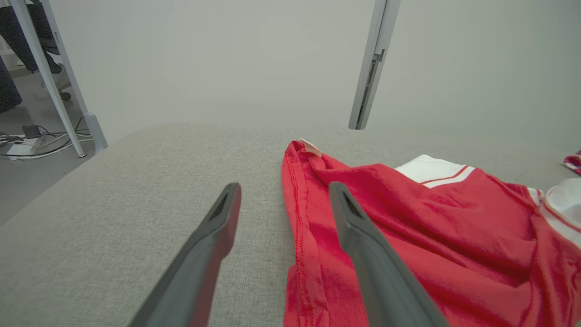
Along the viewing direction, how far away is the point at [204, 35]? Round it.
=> 65 cm
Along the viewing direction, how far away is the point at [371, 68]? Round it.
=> 72 cm
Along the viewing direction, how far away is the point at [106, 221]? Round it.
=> 23 cm
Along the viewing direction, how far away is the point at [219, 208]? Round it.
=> 9 cm
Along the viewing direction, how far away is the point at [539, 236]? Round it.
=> 20 cm
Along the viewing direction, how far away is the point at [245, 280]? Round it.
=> 19 cm
